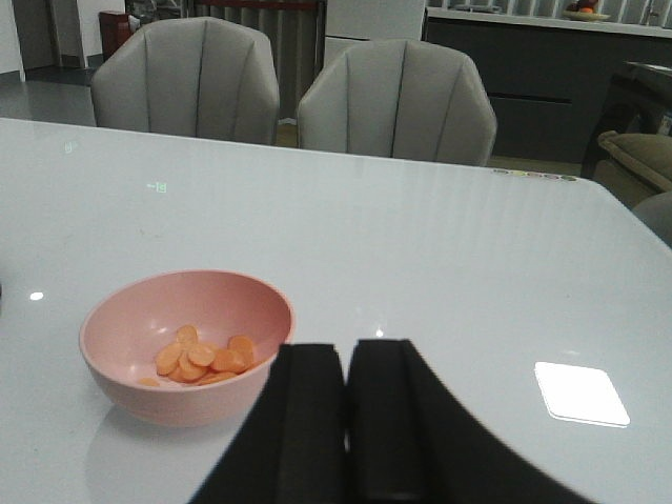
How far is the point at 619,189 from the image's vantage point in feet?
4.782

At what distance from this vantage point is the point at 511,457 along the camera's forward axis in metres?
0.075

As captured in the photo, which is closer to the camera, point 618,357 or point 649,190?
point 618,357

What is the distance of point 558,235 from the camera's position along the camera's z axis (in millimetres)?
664

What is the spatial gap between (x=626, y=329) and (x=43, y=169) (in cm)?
74.3

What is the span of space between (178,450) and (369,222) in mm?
393

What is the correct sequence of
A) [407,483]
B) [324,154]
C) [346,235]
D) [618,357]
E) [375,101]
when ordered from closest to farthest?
[407,483]
[618,357]
[346,235]
[324,154]
[375,101]

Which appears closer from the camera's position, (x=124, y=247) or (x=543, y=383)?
(x=543, y=383)

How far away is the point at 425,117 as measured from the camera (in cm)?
127.5

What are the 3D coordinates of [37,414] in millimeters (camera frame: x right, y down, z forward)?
(-191, 104, 336)

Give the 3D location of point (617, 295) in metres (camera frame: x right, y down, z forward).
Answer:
(0.288, 0.044, 0.537)

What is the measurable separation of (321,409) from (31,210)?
2.080ft

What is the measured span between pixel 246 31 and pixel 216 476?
142.1cm

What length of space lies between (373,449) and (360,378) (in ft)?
0.061

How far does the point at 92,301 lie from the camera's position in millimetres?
452

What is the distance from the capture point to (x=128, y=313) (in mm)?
364

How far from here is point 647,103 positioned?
173.7cm

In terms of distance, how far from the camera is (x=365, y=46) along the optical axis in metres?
1.305

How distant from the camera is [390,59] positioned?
1.298 meters

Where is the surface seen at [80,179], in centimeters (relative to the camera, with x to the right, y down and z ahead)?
(-34.9, -9.9, 70.9)

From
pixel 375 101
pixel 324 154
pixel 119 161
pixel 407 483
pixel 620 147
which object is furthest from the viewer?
pixel 620 147

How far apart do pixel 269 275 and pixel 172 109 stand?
101.8 cm

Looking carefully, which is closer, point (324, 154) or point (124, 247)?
point (124, 247)
